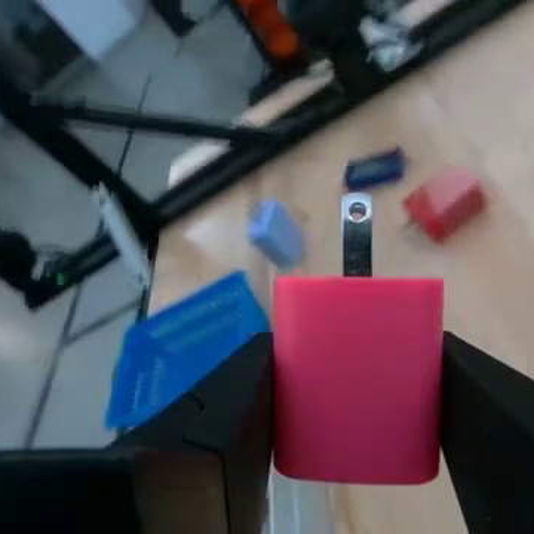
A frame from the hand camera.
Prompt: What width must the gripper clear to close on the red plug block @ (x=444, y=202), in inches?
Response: 2.4 inches

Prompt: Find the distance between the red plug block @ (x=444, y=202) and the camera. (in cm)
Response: 39.9 centimetres

